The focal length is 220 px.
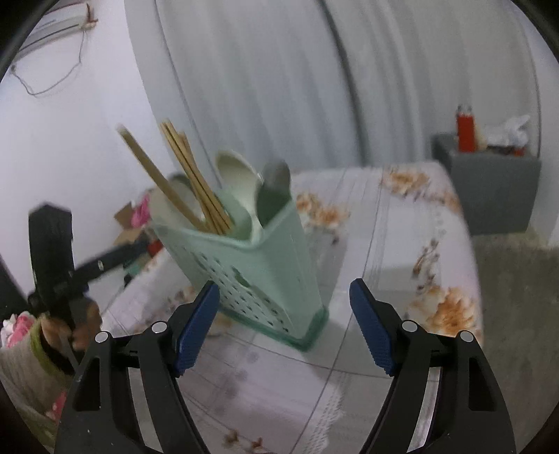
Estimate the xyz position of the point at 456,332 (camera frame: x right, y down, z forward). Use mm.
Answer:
(154, 94, 131)

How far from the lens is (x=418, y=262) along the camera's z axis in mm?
219

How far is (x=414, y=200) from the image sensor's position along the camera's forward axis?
1.063 ft

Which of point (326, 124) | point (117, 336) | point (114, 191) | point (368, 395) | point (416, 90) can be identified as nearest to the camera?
point (368, 395)

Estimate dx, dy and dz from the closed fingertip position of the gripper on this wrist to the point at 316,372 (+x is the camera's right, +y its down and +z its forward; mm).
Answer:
(26, 91, 30)

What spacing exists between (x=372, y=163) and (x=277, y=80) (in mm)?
591

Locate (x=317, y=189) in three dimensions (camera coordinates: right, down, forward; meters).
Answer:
(0.069, -0.088, 0.467)

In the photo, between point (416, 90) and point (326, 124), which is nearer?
point (416, 90)

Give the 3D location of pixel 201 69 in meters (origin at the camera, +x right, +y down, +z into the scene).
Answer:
(-0.476, -0.906, 0.892)

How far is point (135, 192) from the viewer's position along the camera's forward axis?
132.4 centimetres

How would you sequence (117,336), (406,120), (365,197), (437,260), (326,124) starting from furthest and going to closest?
(326,124) → (406,120) → (365,197) → (117,336) → (437,260)

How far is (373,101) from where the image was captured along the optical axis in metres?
0.681

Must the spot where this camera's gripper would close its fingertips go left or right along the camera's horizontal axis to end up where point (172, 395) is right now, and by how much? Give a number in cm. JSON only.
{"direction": "left", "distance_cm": 3.3}

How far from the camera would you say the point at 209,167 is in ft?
4.261

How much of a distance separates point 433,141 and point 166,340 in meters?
1.123

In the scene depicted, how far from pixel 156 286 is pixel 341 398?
35.1 centimetres

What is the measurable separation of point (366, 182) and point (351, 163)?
23.00 inches

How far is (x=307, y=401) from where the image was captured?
136 millimetres

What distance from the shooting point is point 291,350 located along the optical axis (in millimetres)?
185

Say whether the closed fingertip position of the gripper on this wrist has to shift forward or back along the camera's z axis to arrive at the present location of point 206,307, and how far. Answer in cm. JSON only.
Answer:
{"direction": "back", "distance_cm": 4.1}

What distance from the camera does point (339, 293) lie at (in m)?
0.227

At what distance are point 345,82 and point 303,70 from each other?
0.195m

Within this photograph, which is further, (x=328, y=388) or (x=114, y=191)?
(x=114, y=191)

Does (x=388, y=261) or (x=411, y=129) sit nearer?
(x=388, y=261)

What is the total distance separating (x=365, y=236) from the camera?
291 mm

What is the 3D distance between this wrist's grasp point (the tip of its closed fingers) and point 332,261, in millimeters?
155

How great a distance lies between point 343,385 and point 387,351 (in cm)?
11.6
